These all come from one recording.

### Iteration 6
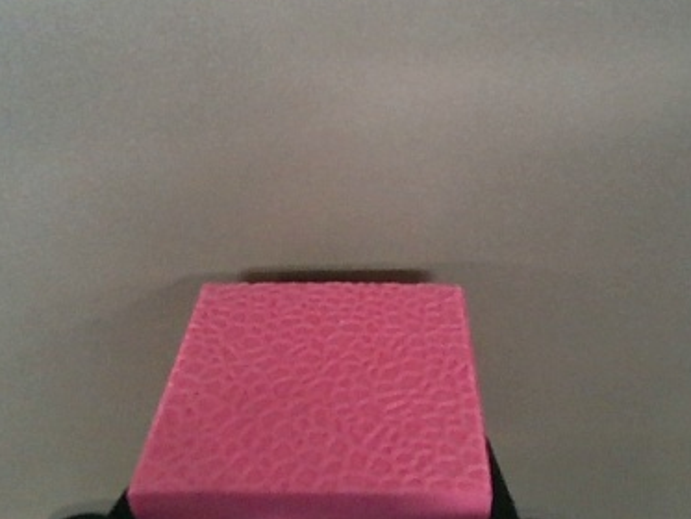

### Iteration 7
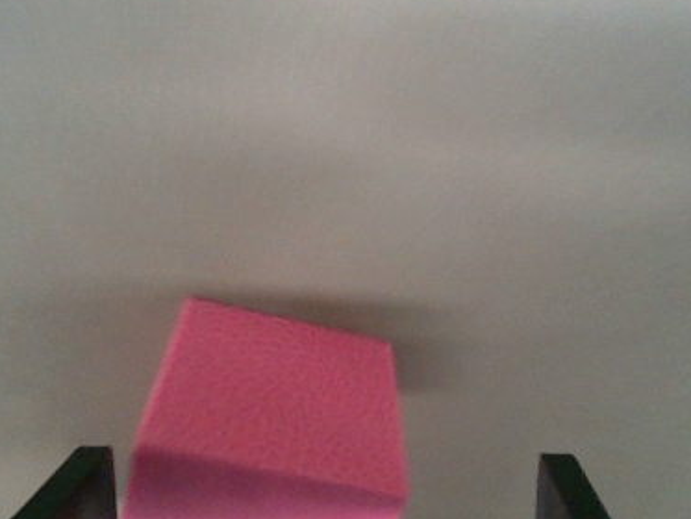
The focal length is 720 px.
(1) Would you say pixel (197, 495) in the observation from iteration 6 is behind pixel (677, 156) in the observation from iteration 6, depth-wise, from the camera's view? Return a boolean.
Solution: False
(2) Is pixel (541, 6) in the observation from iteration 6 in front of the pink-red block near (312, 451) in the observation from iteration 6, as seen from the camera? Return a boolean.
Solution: False
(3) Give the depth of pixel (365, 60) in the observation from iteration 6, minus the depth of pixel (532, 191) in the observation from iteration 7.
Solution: -39 millimetres.
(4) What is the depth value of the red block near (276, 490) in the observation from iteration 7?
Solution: Approx. 149 millimetres.
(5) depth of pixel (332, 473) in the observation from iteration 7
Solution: Approx. 150 millimetres.
